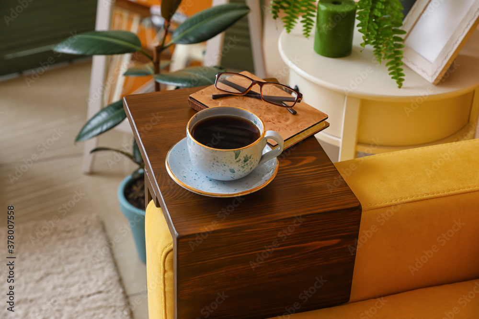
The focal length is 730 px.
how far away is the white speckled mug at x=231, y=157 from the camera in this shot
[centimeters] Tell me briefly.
The white speckled mug at x=231, y=157 lies at roughly 89.7 centimeters from the camera.
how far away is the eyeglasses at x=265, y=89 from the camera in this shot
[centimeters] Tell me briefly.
The eyeglasses at x=265, y=89 lies at roughly 110.5 centimeters from the camera.
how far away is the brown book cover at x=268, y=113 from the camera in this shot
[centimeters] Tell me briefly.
The brown book cover at x=268, y=113 lies at roughly 105.6 centimeters from the camera.
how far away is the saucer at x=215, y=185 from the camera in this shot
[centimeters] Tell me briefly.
The saucer at x=215, y=185 lies at roughly 93.0 centimeters from the camera.
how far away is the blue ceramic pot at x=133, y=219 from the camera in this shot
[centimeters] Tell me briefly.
The blue ceramic pot at x=133, y=219 lies at roughly 148.9 centimeters from the camera.
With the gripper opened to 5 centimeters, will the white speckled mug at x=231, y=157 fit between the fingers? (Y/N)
N
